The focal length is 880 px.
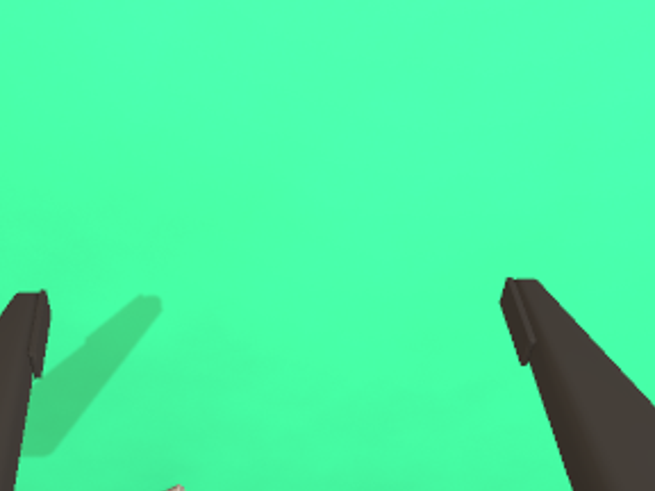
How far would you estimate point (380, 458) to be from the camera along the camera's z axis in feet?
1.05

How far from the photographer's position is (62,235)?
0.24 metres

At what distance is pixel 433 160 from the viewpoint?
9.08 inches

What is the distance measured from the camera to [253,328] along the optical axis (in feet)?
0.88

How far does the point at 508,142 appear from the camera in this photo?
229 millimetres

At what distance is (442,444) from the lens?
0.32 m
